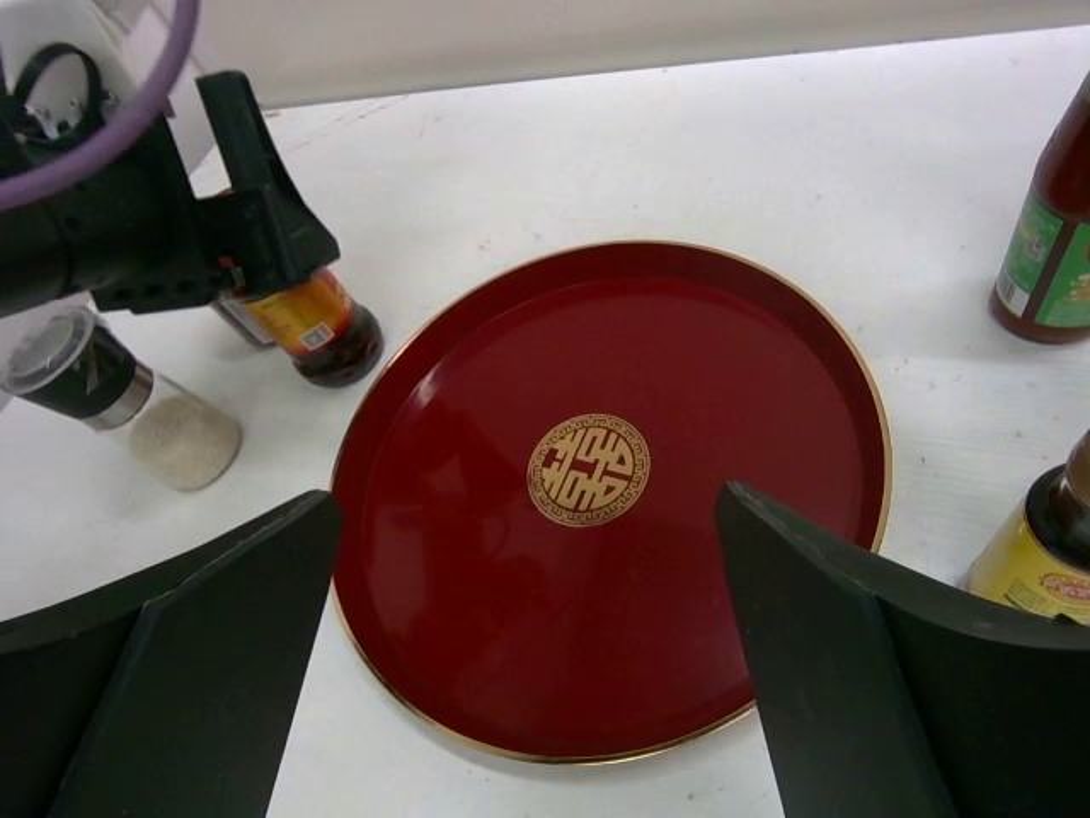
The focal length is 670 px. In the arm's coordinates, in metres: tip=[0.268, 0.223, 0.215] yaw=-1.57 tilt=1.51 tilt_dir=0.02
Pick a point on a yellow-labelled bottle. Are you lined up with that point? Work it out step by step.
Yellow-labelled bottle: at (1039, 546)
Spot straight below the gripper: (674, 700)
Offset right in the picture ≈ 0.128 m
Offset up in the picture ≈ 0.012 m
Picture right, in the arm's axes = (cos(yaw), sin(yaw)) = (cos(-1.57), sin(-1.57)) = (0.001, -1.000)
Picture up, in the arm's axes = (-sin(yaw), cos(yaw)) = (1.000, 0.001)
Move = offset right × picture right + offset up × picture up = 0.128 × (0.001, -1.000) + 0.012 × (1.000, 0.001) = (0.012, -0.128) m
Goal = tip + move = (0.268, 0.223) + (0.012, -0.128) = (0.280, 0.095) m
Distance to move = √(0.012² + (-0.128)²) = 0.129 m
Lined up (within 0.02 m)? 0.129 ≥ 0.02, so no
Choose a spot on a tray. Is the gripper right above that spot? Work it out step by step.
Tray: at (596, 341)
Spot straight below the gripper: (674, 700)
Offset right in the picture ≈ -0.023 m
Offset up in the picture ≈ 0.212 m
Picture right, in the arm's axes = (cos(yaw), sin(yaw)) = (cos(-1.57), sin(-1.57)) = (0.001, -1.000)
Picture up, in the arm's axes = (-sin(yaw), cos(yaw)) = (1.000, 0.001)
Move = offset right × picture right + offset up × picture up = -0.023 × (0.001, -1.000) + 0.212 × (1.000, 0.001) = (0.212, 0.023) m
Goal = tip + move = (0.268, 0.223) + (0.212, 0.023) = (0.480, 0.246) m
Distance to move = √(0.212² + 0.023²) = 0.213 m
Lined up (within 0.02 m)? 0.213 ≥ 0.02, so no
